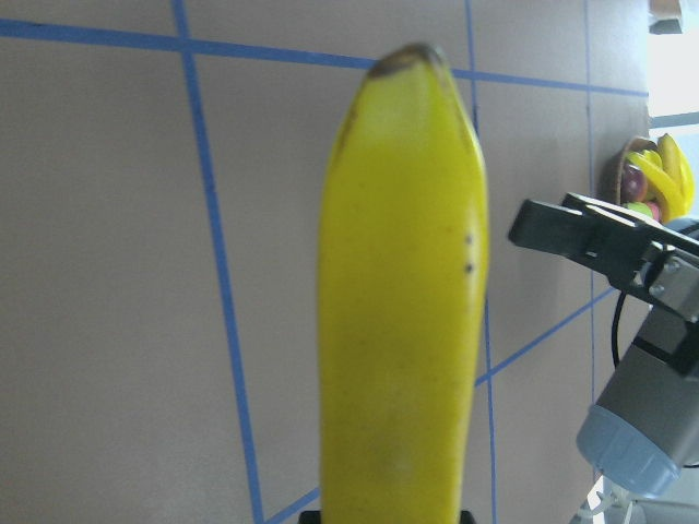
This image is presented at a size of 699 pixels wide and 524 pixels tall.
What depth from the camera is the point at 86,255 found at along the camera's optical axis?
1.065 ft

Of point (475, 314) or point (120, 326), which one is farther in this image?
point (120, 326)

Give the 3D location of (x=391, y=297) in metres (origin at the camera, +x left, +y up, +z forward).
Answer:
(-0.010, -0.008, 0.120)

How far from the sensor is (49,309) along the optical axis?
311 mm

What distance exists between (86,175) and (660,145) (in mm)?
1113

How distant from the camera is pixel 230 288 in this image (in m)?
0.403

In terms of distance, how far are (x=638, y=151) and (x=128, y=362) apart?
1056 millimetres

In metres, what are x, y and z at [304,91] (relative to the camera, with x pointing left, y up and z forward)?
(0.040, 0.151, 0.443)

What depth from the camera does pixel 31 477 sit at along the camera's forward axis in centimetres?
31.0

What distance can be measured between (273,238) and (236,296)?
0.059 meters

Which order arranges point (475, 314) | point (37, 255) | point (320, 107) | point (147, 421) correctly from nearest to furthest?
point (475, 314)
point (37, 255)
point (147, 421)
point (320, 107)

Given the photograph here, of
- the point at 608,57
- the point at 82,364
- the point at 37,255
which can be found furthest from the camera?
the point at 608,57

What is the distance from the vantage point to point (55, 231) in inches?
12.25

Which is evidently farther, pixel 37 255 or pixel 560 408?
pixel 560 408

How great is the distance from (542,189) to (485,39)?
25.7 centimetres

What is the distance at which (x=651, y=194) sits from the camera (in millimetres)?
1024

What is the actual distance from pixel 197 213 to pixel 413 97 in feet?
0.968

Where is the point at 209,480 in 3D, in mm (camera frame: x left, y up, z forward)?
(111, -171, 400)

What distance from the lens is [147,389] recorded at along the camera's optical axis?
0.359 meters

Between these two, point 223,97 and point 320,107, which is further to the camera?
point 320,107

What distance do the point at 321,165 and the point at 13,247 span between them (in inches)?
9.93

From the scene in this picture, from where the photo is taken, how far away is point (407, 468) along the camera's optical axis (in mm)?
134

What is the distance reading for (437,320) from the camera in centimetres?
12.3
